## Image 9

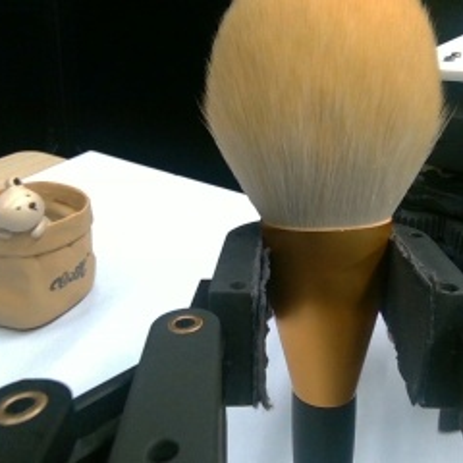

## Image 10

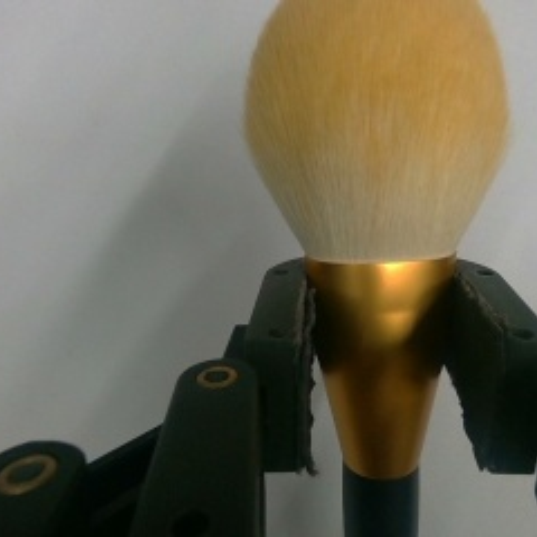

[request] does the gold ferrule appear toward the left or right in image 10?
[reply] right
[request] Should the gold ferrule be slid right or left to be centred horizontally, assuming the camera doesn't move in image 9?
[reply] left
